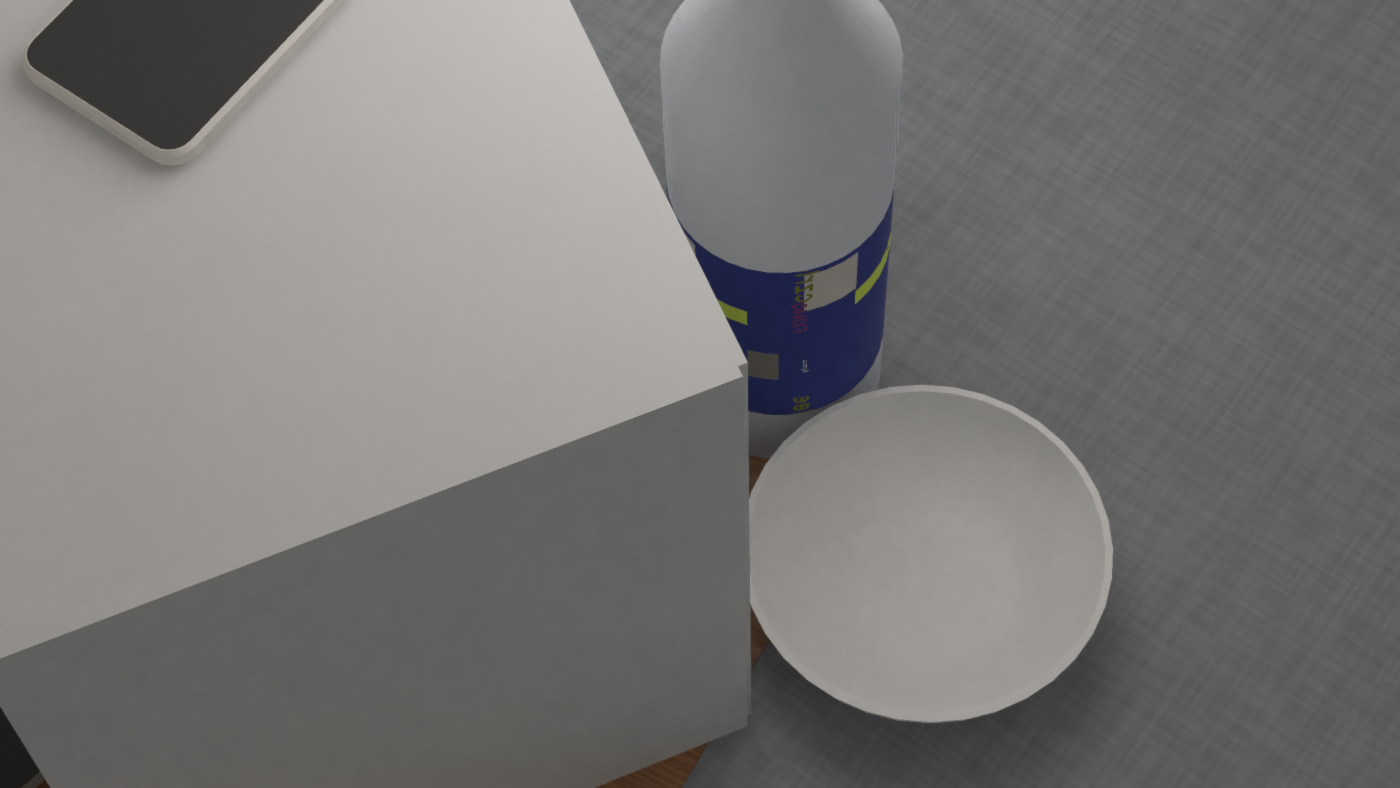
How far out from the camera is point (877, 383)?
4.037 ft

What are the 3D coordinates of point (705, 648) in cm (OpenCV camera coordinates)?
(0.2, 9.6, 107.9)

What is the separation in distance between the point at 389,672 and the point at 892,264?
37.6 cm

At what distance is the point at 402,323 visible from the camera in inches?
36.11

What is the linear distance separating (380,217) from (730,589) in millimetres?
203

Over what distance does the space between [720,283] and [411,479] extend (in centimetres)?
24.8

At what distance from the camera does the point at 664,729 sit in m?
1.13

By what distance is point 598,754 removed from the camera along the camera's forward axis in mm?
1126

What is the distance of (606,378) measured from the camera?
2.973 ft

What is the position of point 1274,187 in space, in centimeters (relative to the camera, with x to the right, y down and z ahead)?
(25.7, -9.2, 128.4)

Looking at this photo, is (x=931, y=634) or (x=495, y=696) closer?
(x=495, y=696)

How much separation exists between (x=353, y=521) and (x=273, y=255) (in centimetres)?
10.1

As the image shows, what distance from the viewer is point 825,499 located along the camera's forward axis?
1.20 meters

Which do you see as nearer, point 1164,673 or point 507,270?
point 507,270

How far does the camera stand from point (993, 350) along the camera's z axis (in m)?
1.25

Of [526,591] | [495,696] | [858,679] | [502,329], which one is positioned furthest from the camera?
[858,679]

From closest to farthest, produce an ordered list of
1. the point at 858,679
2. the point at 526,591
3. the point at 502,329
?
the point at 502,329
the point at 526,591
the point at 858,679

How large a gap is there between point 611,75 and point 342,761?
41.0 cm

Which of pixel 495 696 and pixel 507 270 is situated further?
pixel 495 696

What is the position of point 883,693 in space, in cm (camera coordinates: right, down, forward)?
(7.4, 12.1, 115.6)

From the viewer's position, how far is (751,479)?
1.22m

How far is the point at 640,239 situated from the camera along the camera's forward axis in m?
0.93

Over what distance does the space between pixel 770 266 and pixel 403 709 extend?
0.22 m
